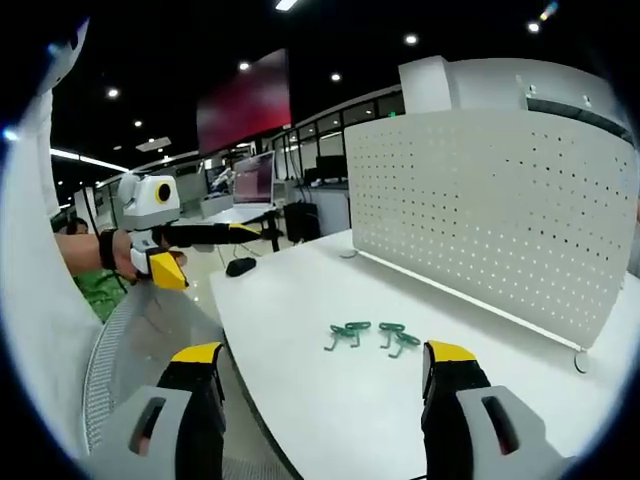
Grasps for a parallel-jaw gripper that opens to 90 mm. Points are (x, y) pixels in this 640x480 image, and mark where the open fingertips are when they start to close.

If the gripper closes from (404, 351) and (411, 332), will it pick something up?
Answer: Yes

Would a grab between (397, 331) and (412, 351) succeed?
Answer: No

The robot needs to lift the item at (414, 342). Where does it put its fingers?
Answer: [[401, 350], [412, 333]]

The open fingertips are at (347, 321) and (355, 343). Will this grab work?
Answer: Yes

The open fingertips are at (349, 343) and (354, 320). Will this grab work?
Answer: Yes

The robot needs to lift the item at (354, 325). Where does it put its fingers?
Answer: [[334, 344], [359, 317]]

